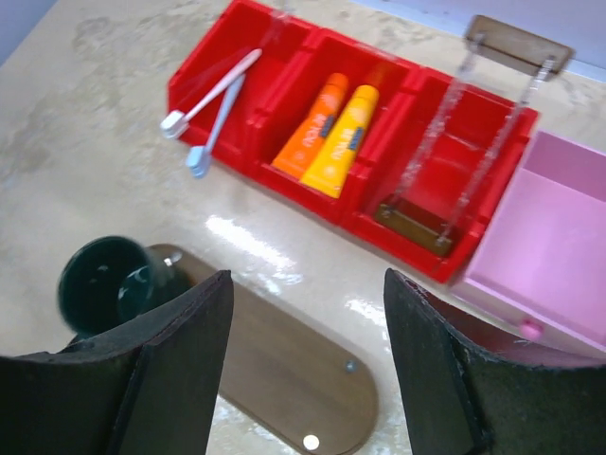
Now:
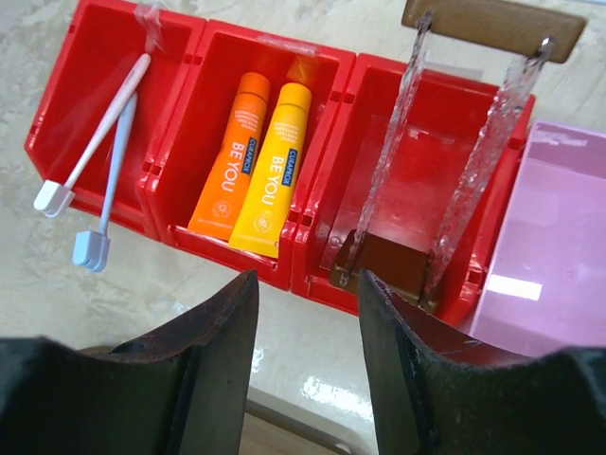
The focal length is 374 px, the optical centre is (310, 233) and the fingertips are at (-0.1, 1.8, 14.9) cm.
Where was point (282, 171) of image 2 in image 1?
[350, 139]
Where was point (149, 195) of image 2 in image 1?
[254, 131]
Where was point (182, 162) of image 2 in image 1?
[280, 116]
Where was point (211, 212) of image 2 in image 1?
[291, 157]
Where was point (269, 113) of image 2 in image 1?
[345, 102]
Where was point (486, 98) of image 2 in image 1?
[505, 108]
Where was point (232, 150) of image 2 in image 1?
[316, 118]
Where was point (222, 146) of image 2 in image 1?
[308, 116]
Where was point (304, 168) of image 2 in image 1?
[369, 137]
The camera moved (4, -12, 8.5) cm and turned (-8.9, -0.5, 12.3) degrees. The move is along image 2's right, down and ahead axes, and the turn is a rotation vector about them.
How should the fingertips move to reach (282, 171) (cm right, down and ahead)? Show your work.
Match in image 1: (350, 139)
Lens distortion: small
Corrected for the turn = (350, 139) rotated by (8.9, 0.5, -12.3) degrees = (327, 67)
Disparity in y = 67 - 171 = -104 px
Pixels from centre = 67 - 233 = -166 px
Depth = (focal length * move down - pixels from centre * move ahead) / disparity = (374 * (-12) - (-166) * 8.5) / (-104) = (-4488 - (-1411)) / (-104) = -3077 / (-104) = 29.6 cm
Right of the camera = (x - centre x) * depth / focal length = (282 - 310) * 29.6 / 374 = -2.2 cm
Down from the camera = (y - centre y) * depth / focal length = (171 - 233) * 29.6 / 374 = -4.9 cm
Offset = (right, down, depth) - fingertips = (-2.2, -4.9, 29.6) - (-0.1, 1.8, 14.9) = (-2.1, -6.7, 14.7) cm
Would closing now pinch that exact spot? no
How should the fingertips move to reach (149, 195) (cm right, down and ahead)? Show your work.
Match in image 1: (254, 131)
Lens distortion: small
Corrected for the turn = (254, 131) rotated by (8.9, 0.5, -12.3) degrees = (226, 81)
Disparity in y = 81 - 195 = -114 px
Pixels from centre = 81 - 233 = -152 px
Depth = (focal length * move down - pixels from centre * move ahead) / disparity = (374 * (-12) - (-152) * 8.5) / (-114) = (-4488 - (-1292)) / (-114) = -3196 / (-114) = 28.0 cm
Right of the camera = (x - centre x) * depth / focal length = (149 - 310) * 28.0 / 374 = -12.1 cm
Down from the camera = (y - centre y) * depth / focal length = (195 - 233) * 28.0 / 374 = -2.8 cm
Offset = (right, down, depth) - fingertips = (-12.1, -2.8, 28.0) - (-0.1, 1.8, 14.9) = (-12.0, -4.6, 13.1) cm
Would closing now pinch that exact spot? no
